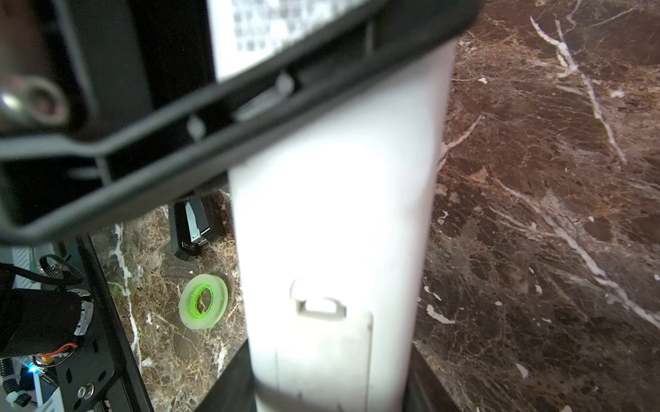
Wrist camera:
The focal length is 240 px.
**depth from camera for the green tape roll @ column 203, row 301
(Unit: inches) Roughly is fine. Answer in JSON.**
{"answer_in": 10}

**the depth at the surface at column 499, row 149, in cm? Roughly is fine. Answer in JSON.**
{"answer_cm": 22}

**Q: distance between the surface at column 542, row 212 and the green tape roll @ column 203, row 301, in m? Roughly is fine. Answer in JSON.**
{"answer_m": 0.32}

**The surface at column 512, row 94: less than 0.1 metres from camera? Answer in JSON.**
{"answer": false}

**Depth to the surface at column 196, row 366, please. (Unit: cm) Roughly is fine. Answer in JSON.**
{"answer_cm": 23}

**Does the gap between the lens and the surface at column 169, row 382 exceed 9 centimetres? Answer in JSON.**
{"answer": true}

